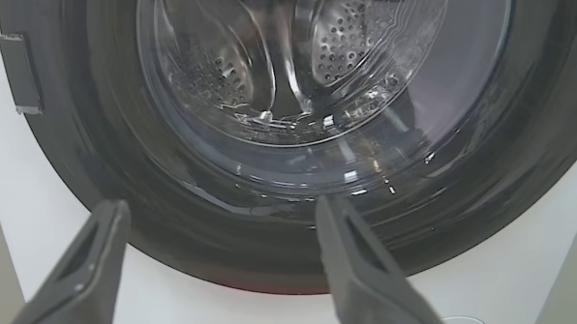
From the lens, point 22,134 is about 42.9 cm away.
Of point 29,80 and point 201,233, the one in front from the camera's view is point 29,80.
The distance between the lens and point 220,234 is 47.9 cm.
